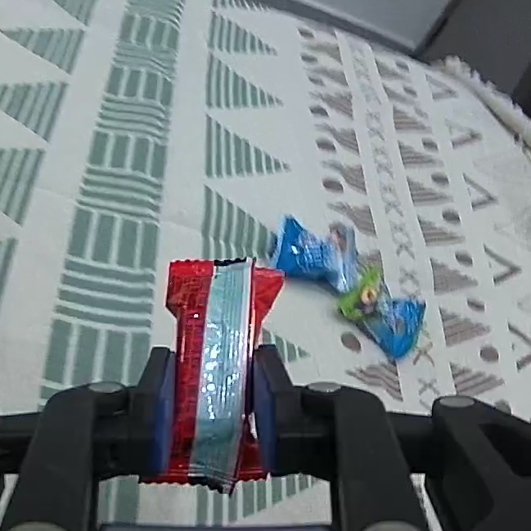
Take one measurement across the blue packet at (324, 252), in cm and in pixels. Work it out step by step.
True size ~ 5.9 cm
Edges: (276, 236), (357, 263)
Size in pixels = sqrt((357 - 276)**2 + (263 - 236)**2) = 85 px
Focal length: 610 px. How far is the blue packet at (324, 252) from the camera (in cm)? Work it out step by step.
Depth = focal length * true size / size in pixels = 610 * 5.9 / 85 = 42.3 cm
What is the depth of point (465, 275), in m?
0.458
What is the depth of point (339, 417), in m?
0.094
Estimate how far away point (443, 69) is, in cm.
74.3
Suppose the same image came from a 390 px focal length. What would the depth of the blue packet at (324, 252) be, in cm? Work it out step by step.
Depth = focal length * true size / size in pixels = 390 * 5.9 / 85 = 27.1 cm
